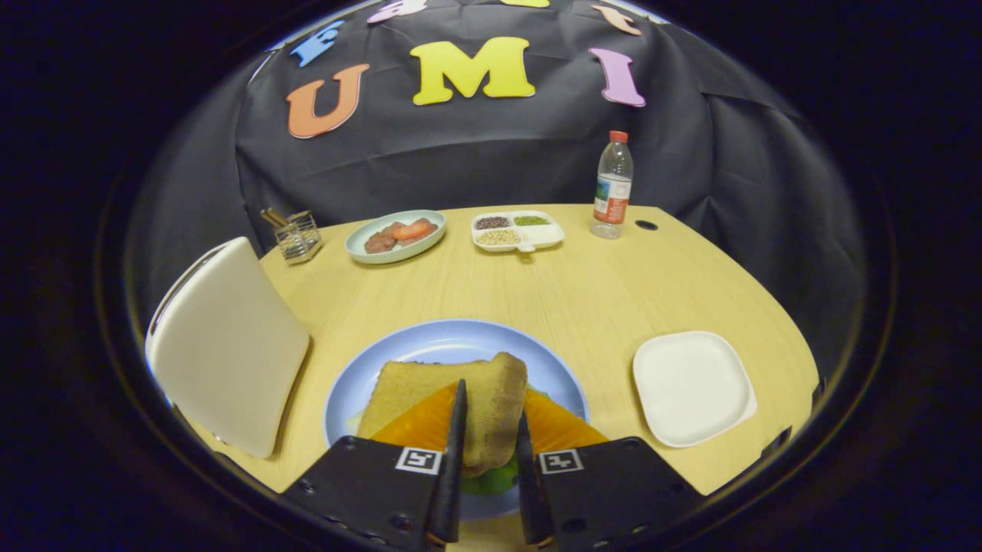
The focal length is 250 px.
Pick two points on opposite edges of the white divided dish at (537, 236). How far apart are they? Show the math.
True span ≈ 17.1 cm
Opposite edges: (471, 231), (562, 231)
Span in pixels = 562 - 471 = 91 px
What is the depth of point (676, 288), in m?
0.30
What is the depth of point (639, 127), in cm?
56.4
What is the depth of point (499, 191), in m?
0.70
